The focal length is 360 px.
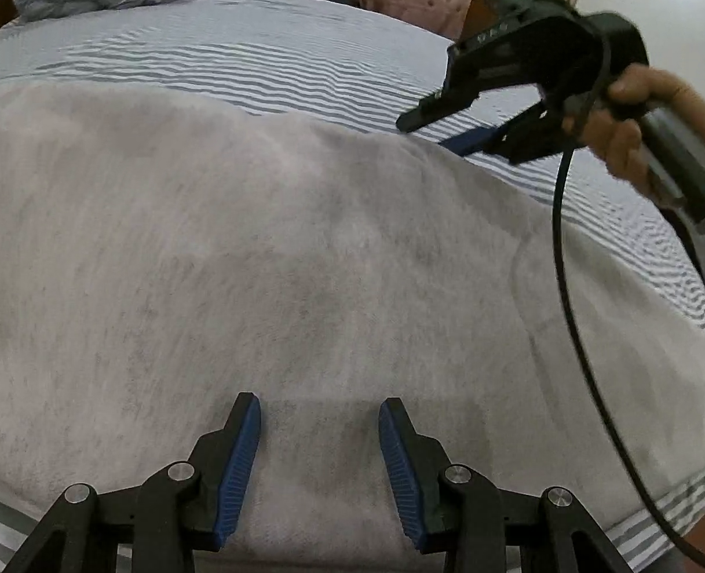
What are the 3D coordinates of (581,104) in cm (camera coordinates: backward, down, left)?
(-15.2, -10.4, -13.2)

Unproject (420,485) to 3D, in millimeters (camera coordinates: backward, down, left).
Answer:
(-75, 47, -18)

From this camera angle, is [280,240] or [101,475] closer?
[101,475]

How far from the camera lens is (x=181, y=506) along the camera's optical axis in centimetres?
6.2

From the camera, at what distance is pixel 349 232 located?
0.574ft

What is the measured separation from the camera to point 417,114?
0.771 ft

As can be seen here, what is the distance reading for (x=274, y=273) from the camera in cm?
14.7

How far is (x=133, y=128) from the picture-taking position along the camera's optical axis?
16.1cm

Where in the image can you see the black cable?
(560, 267)

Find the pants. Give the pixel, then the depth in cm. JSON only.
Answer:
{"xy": [257, 244], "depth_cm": 15.1}

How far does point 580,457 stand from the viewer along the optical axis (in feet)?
0.48

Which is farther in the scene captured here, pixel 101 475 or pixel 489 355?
pixel 489 355

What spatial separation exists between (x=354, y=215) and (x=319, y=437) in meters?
0.11

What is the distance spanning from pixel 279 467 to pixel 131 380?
2.39 inches

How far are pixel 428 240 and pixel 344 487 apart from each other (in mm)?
133

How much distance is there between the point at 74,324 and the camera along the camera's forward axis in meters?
0.11

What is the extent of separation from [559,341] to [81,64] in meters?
0.52

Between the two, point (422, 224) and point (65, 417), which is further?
point (422, 224)

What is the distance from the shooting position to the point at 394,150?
22.2 cm
